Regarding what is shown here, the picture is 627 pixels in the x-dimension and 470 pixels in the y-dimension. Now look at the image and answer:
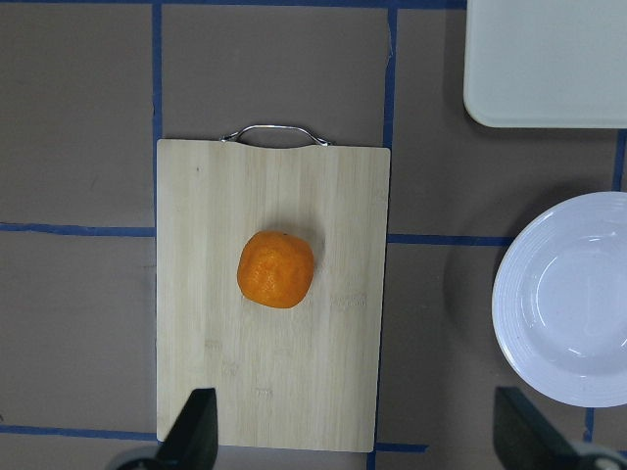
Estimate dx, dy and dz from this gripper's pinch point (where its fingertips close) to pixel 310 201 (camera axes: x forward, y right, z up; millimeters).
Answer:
(313, -19, 95)

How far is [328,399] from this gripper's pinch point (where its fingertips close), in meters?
0.358

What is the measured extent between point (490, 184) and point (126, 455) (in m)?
0.507

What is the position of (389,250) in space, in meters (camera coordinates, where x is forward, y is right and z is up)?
(0.486, 0.078, -0.014)

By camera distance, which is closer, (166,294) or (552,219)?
(552,219)

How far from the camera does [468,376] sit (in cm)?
50.1

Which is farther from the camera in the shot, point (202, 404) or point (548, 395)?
point (548, 395)

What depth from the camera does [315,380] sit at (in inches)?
19.49

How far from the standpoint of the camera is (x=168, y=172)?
0.476 meters

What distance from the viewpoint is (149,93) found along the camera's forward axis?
0.474 meters

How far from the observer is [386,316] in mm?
495

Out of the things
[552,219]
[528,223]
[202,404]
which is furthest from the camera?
[528,223]

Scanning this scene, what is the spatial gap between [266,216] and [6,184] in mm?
286

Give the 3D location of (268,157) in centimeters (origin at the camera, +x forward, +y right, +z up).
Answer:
(47.0, -4.9, 8.3)

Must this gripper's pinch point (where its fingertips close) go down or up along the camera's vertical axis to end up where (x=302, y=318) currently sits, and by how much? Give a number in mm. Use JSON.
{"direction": "down", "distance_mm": 30}

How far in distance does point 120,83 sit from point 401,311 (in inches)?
15.07

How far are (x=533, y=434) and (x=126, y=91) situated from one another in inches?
19.02

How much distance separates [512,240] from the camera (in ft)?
1.586

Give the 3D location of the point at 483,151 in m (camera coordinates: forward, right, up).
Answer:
(0.472, 0.174, 0.089)

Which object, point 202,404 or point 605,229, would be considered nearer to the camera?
point 202,404

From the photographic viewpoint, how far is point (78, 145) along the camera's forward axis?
0.482m

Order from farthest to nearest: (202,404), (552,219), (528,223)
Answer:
(528,223)
(552,219)
(202,404)

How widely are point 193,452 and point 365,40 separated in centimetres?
43.6

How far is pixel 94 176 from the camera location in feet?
1.594

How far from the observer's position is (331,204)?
47.3 centimetres

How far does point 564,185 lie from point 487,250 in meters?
0.103

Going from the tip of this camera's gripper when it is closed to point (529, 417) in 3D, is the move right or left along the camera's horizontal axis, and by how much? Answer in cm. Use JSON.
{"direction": "right", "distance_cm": 4.6}
